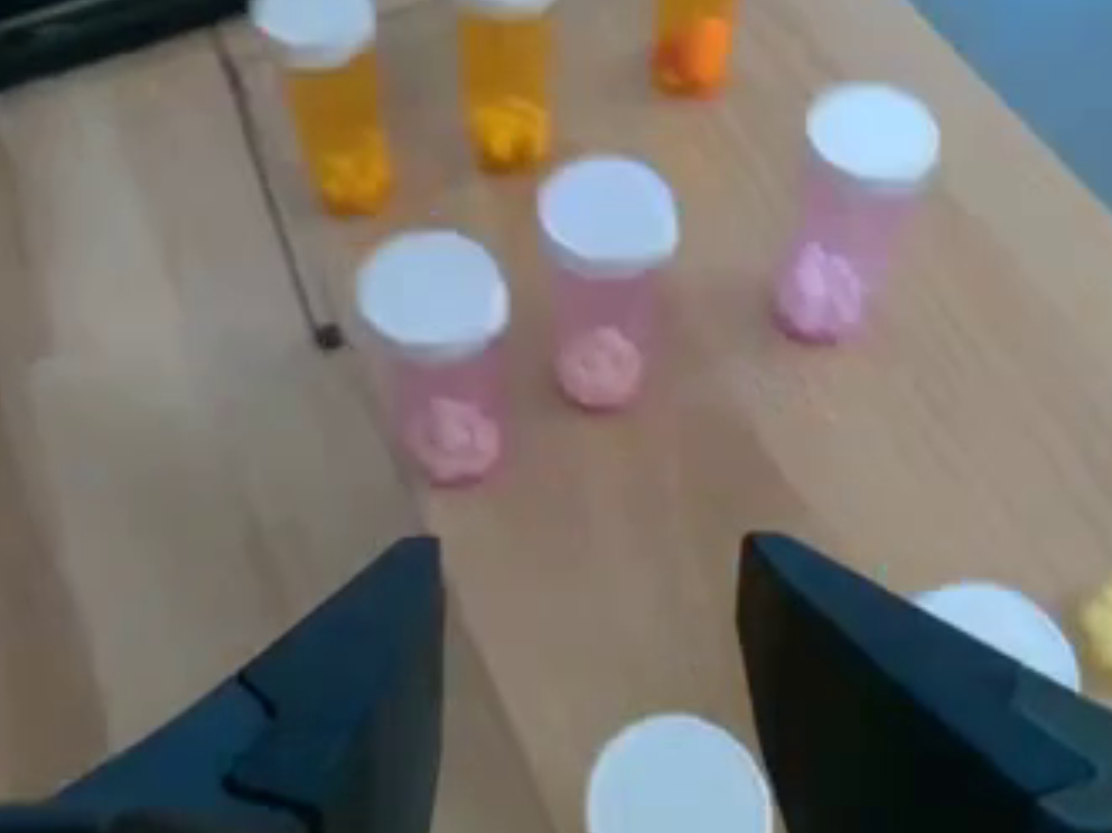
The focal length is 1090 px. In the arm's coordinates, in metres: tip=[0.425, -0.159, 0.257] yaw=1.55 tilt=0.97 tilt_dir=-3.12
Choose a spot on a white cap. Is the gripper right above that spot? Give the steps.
White cap: at (680, 811)
Where the gripper would land: (604, 754)
Gap right in the picture: about 0.010 m
Gap up in the picture: about -0.008 m
Picture right, in the arm's axes = (cos(yaw), sin(yaw)) = (cos(1.55), sin(1.55)) = (0.021, 1.000)
Picture up, in the arm's axes = (-sin(yaw), cos(yaw)) = (-1.000, 0.021)
Move = gap right * picture right + gap up * picture up = 0.010 * (0.021, 1.000) + (-0.008) * (-1.000, 0.021) = (0.008, 0.010) m
Target = tip + move = (0.425, -0.159) + (0.008, 0.010) = (0.433, -0.149) m
Distance to move = sqrt(0.008^2 + 0.010^2) = 0.013 m
Lined up (within 0.02 m)? 0.013 < 0.02, so yes
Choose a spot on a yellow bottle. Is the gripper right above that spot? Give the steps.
Yellow bottle: at (317, 21)
Where the gripper would land: (604, 754)
Gap right in the picture: about -0.057 m
Gap up in the picture: about 0.162 m
Picture right, in the arm's axes = (cos(yaw), sin(yaw)) = (cos(1.55), sin(1.55)) = (0.021, 1.000)
Picture up, in the arm's axes = (-sin(yaw), cos(yaw)) = (-1.000, 0.021)
Move = gap right * picture right + gap up * picture up = -0.057 * (0.021, 1.000) + 0.162 * (-1.000, 0.021) = (-0.163, -0.054) m
Target = tip + move = (0.425, -0.159) + (-0.163, -0.054) = (0.262, -0.213) m
Distance to move = sqrt((-0.163)^2 + (-0.054)^2) = 0.172 m
Lined up (within 0.02 m)? 0.172 >= 0.02, so no
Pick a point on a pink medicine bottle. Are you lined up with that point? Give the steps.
Pink medicine bottle: at (428, 277)
Where the gripper would land: (604, 754)
Gap right in the picture: about -0.029 m
Gap up in the picture: about 0.087 m
Picture right, in the arm's axes = (cos(yaw), sin(yaw)) = (cos(1.55), sin(1.55)) = (0.021, 1.000)
Picture up, in the arm's axes = (-sin(yaw), cos(yaw)) = (-1.000, 0.021)
Move = gap right * picture right + gap up * picture up = -0.029 * (0.021, 1.000) + 0.087 * (-1.000, 0.021) = (-0.088, -0.027) m
Target = tip + move = (0.425, -0.159) + (-0.088, -0.027) = (0.337, -0.186) m
Distance to move = sqrt((-0.088)^2 + (-0.027)^2) = 0.092 m
Lined up (within 0.02 m)? 0.092 >= 0.02, so no
